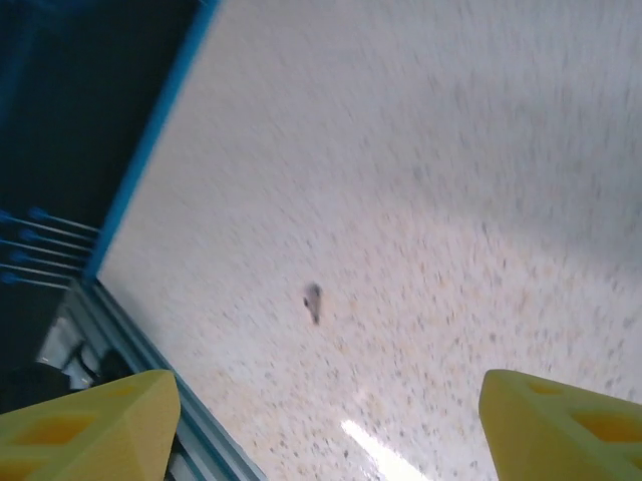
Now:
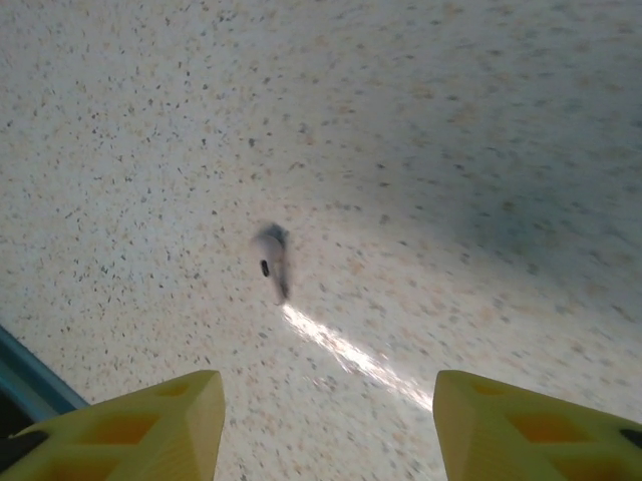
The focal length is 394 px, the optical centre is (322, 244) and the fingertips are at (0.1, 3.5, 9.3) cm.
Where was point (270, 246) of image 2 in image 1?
[310, 292]
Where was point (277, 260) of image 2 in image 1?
[314, 302]
